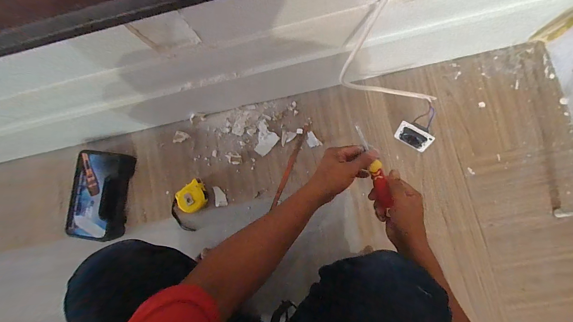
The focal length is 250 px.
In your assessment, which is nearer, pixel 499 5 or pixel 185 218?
pixel 499 5

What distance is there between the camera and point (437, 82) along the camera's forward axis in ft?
2.217

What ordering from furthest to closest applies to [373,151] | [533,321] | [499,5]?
1. [533,321]
2. [499,5]
3. [373,151]

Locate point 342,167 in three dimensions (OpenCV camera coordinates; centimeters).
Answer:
(9.6, 1.2, 42.9)

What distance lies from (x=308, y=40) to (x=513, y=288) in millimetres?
760

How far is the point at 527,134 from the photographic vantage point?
633 millimetres

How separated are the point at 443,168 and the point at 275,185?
0.446 metres

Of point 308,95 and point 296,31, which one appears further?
point 308,95

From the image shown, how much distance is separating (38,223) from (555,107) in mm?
1549

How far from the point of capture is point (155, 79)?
561 millimetres

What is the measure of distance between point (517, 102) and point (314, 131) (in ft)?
1.712

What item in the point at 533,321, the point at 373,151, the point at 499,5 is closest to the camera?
the point at 373,151

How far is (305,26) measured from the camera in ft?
1.500

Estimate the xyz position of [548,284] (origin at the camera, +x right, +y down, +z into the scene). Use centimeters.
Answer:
(63.3, 29.7, 60.7)

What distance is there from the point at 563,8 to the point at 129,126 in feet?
3.456

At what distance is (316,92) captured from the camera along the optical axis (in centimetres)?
70.3

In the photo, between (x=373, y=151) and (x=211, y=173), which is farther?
(x=211, y=173)

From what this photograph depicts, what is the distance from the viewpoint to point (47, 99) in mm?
593

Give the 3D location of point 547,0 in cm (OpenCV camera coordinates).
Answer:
(51.2, -31.5, 49.4)

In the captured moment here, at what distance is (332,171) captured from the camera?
42.5 cm

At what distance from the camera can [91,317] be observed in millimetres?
329

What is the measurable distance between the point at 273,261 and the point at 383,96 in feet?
1.731

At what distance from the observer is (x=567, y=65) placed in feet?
2.019
